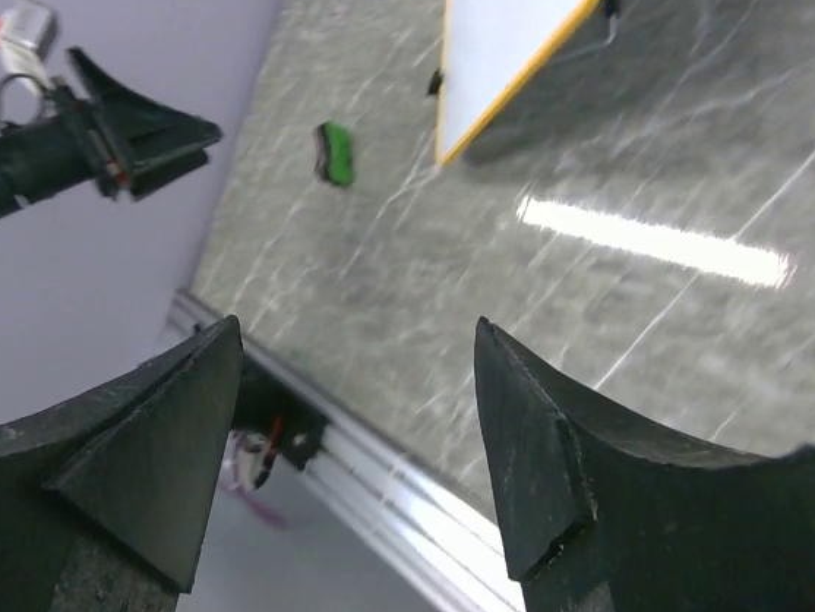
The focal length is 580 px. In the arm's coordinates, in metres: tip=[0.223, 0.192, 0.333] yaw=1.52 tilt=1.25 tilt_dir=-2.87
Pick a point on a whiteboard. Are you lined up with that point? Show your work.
Whiteboard: at (518, 16)
Spot straight below the gripper: (715, 376)
Gap right in the picture: about -0.054 m
Gap up in the picture: about 0.229 m
Picture right, in the arm's axes = (cos(yaw), sin(yaw)) = (cos(1.52), sin(1.52)) = (0.051, 0.999)
Picture up, in the arm's axes = (-sin(yaw), cos(yaw)) = (-0.999, 0.051)
Move = gap right * picture right + gap up * picture up = -0.054 * (0.051, 0.999) + 0.229 * (-0.999, 0.051) = (-0.232, -0.042) m
New position = tip + move = (0.223, 0.192) + (-0.232, -0.042) = (-0.009, 0.150) m
Distance to move = sqrt((-0.232)^2 + (-0.042)^2) = 0.236 m
Lined up (within 0.02 m)? 0.236 >= 0.02, so no
